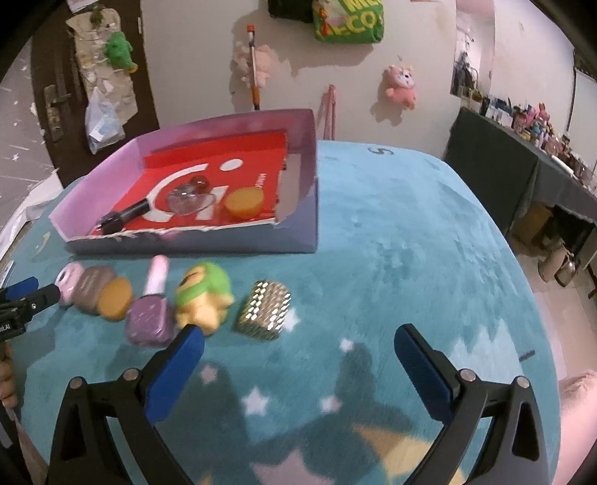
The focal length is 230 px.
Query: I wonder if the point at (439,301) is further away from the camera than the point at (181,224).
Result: No
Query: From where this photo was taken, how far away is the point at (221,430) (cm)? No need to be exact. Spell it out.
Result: Nine centimetres
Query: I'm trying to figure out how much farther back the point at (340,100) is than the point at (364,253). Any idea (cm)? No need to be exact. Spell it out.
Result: Eighty-eight centimetres
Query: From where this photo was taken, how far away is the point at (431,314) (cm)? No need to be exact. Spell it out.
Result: Fourteen centimetres
